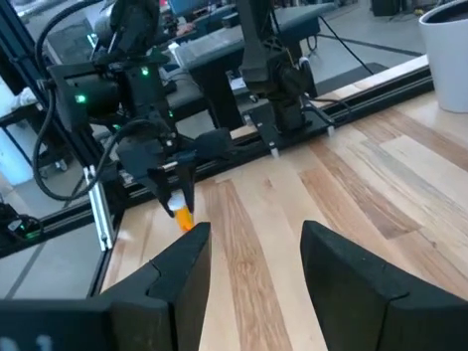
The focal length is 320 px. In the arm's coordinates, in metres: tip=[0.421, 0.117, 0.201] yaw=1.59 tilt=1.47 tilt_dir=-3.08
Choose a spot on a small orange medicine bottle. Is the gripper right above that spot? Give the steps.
Small orange medicine bottle: at (185, 215)
Spot straight below the gripper: below the image
Error right in the image: about -0.135 m
Error up in the image: about 0.298 m
Image right, in the arm's axes = (cos(yaw), sin(yaw)) = (cos(1.59), sin(1.59)) = (-0.019, 1.000)
Image up, in the arm's axes = (-sin(yaw), cos(yaw)) = (-1.000, -0.019)
Move = error right * image right + error up * image up = -0.135 * (-0.019, 1.000) + 0.298 * (-1.000, -0.019) = (-0.295, -0.141) m
Goal = tip + move = (0.421, 0.117) + (-0.295, -0.141) = (0.126, -0.024) m
Distance to move = sqrt((-0.295)^2 + (-0.141)^2) = 0.327 m
Lined up (within 0.02 m)? 0.327 >= 0.02, so no
